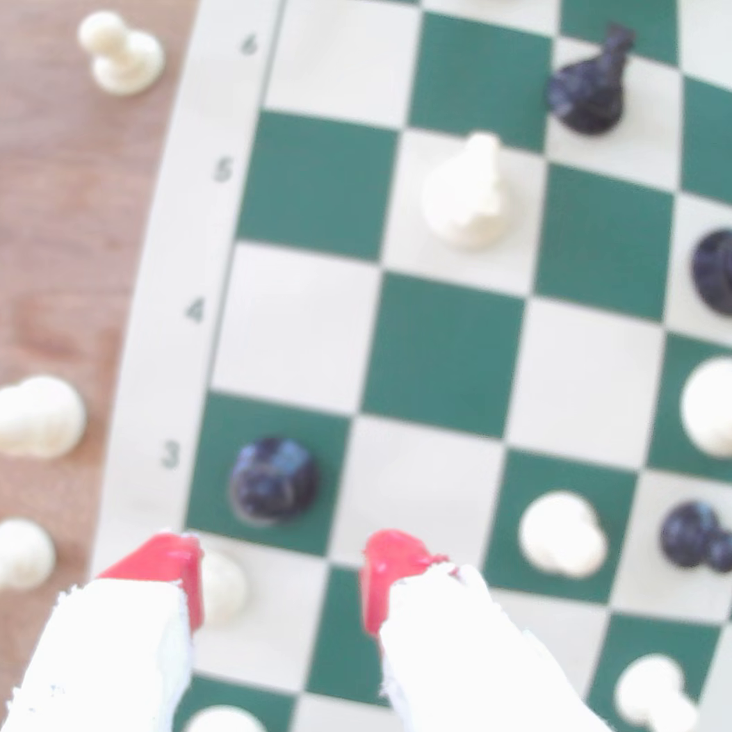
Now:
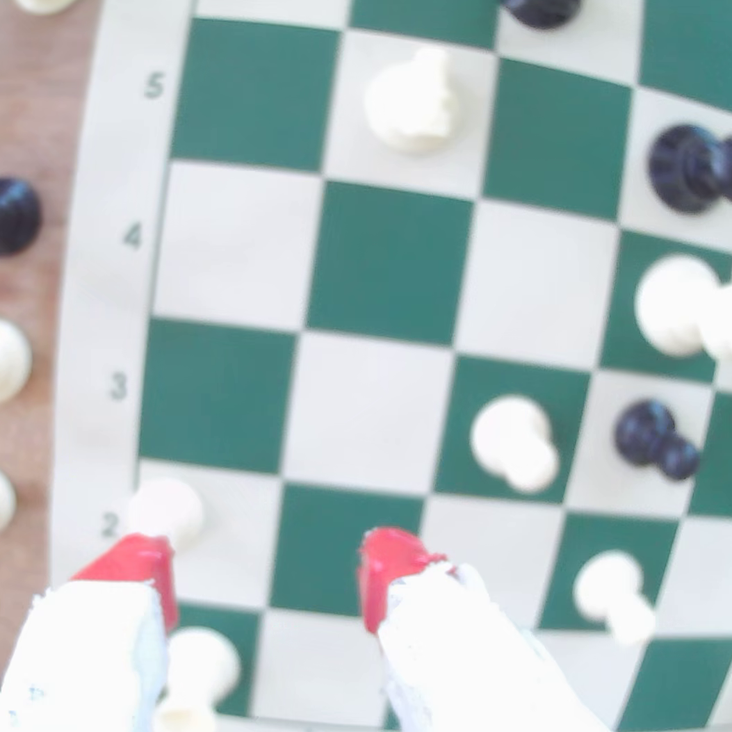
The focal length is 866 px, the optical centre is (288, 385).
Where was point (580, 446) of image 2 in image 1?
[626, 547]
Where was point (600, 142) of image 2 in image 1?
[650, 244]
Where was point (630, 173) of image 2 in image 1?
[674, 276]
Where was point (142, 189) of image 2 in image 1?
[207, 266]
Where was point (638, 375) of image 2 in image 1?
[684, 477]
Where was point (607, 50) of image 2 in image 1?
[649, 157]
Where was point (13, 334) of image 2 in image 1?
[70, 393]
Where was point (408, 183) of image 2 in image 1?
[465, 277]
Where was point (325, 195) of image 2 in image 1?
[383, 285]
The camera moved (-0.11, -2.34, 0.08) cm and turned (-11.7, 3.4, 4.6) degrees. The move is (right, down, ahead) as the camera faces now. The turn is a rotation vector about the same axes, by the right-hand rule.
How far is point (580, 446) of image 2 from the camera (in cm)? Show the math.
Match in image 1: (626, 547)
Lens distortion: too large to triangulate
Depth by eye ~ 21.2 cm
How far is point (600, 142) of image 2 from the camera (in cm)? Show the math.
Match in image 1: (650, 244)
Lens distortion: too large to triangulate
Depth by eye ~ 19.5 cm
